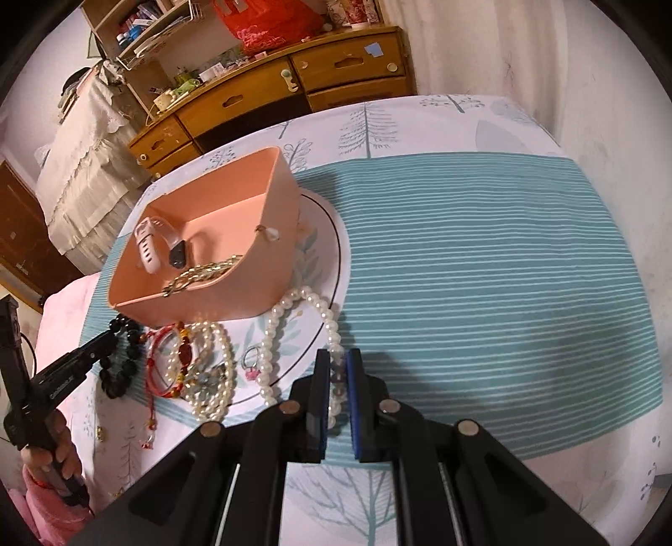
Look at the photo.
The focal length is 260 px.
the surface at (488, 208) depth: 15.3 cm
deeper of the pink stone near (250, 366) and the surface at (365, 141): The surface at (365, 141)
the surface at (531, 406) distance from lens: 9.3 cm
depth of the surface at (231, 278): 12.8 cm
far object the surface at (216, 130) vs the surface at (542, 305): The surface at (216, 130)
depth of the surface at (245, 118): 74.4 cm
